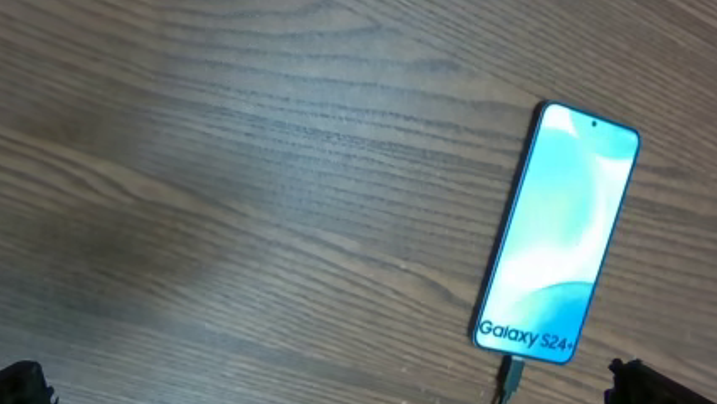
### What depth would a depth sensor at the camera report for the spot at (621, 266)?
Around 38.0 centimeters

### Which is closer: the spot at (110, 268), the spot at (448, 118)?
The spot at (110, 268)

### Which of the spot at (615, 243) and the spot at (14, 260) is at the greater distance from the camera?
The spot at (615, 243)

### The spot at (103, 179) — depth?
Around 27.2 centimeters

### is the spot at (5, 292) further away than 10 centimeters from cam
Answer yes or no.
Yes

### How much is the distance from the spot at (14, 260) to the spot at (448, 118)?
Around 24.9 centimeters

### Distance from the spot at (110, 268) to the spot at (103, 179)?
Around 4.7 centimeters

